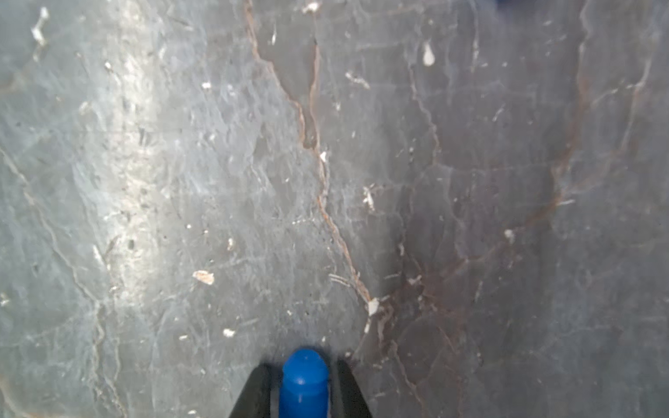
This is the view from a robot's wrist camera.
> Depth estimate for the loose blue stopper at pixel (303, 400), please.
That's 3.4 in.
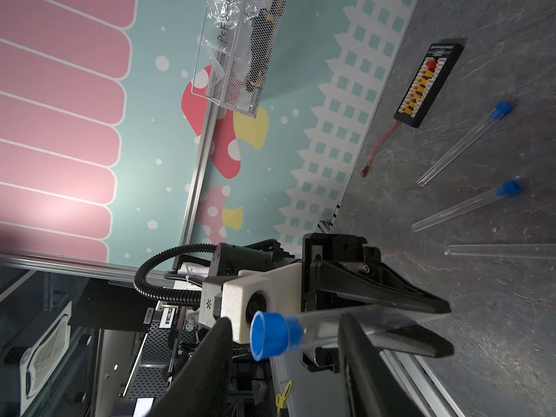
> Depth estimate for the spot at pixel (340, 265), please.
That's 6.9 in.
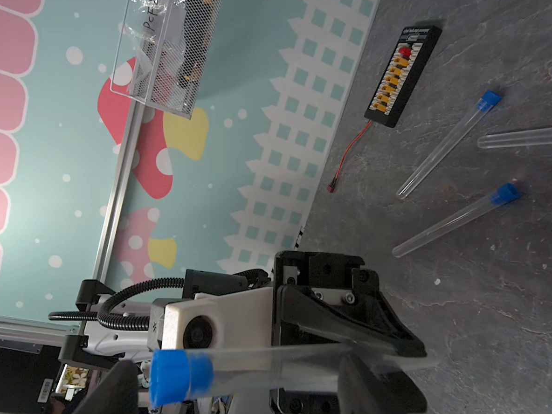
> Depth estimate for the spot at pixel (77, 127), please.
That's 23.4 in.
